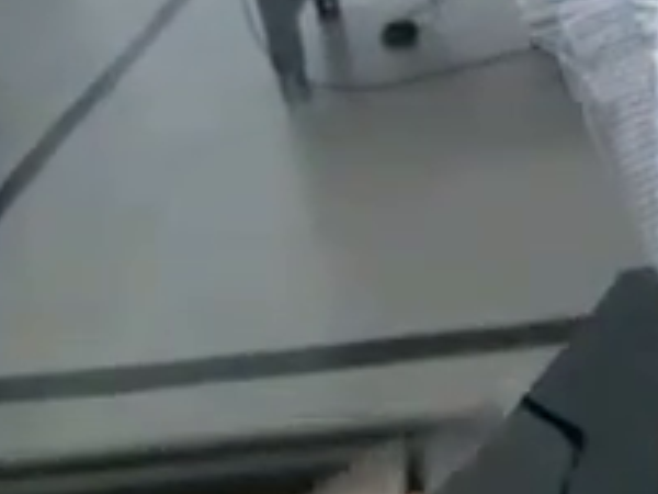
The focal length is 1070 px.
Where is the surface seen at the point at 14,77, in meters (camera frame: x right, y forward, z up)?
(-0.864, 3.276, 0.490)

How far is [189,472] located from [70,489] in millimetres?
40

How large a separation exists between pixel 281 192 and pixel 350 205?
0.180 metres

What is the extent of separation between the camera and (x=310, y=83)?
2.874 meters

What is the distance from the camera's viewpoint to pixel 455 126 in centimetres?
249.0

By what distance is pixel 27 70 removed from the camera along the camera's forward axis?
330.7 centimetres

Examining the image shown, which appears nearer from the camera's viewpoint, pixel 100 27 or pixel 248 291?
pixel 248 291

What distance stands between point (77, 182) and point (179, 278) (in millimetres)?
567

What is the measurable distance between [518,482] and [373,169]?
234.8 cm

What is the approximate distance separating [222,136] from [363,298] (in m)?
0.845

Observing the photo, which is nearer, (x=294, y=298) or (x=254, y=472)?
(x=254, y=472)

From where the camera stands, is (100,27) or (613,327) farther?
(100,27)

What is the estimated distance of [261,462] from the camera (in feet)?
1.230

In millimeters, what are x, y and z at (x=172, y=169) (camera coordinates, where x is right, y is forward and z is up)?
(-344, 2602, 183)

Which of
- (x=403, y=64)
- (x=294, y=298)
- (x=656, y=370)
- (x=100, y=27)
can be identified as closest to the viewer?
(x=656, y=370)

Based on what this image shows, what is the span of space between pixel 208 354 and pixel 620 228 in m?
0.774

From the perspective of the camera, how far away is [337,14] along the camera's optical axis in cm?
325.3

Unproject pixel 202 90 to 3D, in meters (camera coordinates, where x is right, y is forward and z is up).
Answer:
(-0.323, 2.967, 0.420)

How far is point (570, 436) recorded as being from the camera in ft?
0.234

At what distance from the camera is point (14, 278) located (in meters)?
2.340

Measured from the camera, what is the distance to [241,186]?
2.471 meters

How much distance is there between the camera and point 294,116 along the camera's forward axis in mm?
2718

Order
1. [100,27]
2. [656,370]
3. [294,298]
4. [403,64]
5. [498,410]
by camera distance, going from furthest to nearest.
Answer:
1. [100,27]
2. [403,64]
3. [294,298]
4. [498,410]
5. [656,370]
